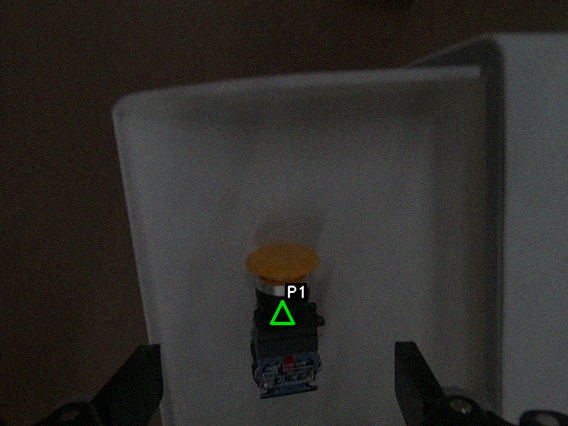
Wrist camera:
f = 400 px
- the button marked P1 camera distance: 21.4 cm
